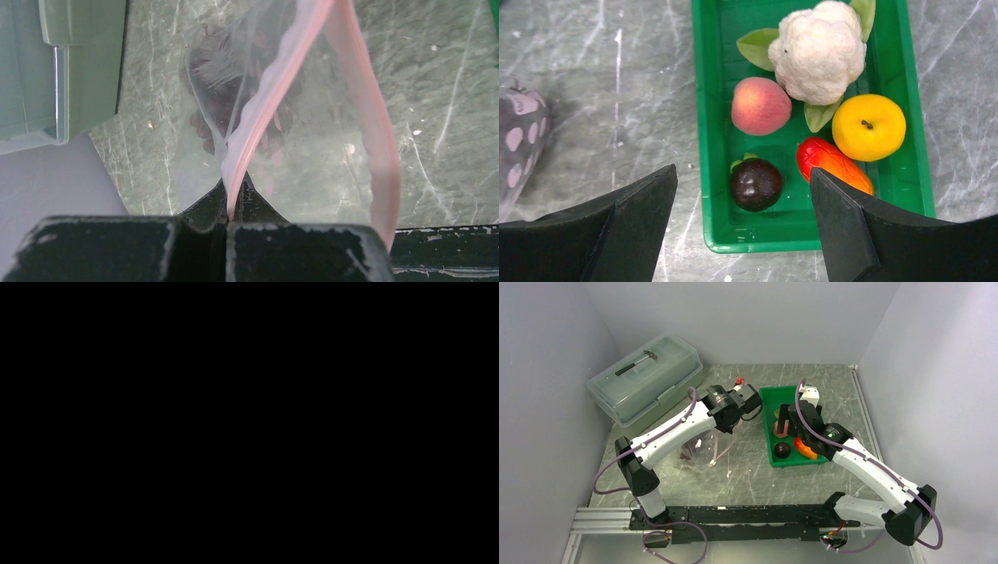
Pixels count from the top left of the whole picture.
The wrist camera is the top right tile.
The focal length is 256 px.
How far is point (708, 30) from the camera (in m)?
0.326
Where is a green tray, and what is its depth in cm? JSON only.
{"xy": [705, 117], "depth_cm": 29.5}
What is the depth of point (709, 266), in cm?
34.5
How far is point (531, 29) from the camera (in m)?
0.406
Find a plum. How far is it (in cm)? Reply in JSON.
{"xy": [754, 184], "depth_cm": 28.5}
